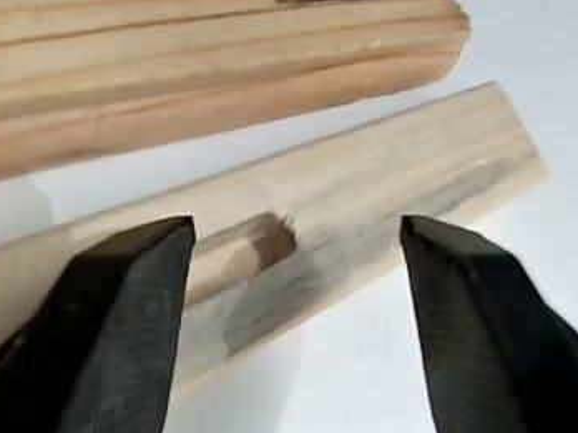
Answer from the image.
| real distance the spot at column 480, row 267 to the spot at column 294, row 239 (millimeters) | 61 |
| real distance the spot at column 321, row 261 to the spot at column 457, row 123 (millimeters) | 77 |
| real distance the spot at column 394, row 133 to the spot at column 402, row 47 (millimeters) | 26 |
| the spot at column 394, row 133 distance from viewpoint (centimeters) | 15 |
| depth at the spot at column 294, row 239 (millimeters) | 126 |
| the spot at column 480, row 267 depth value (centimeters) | 7 |
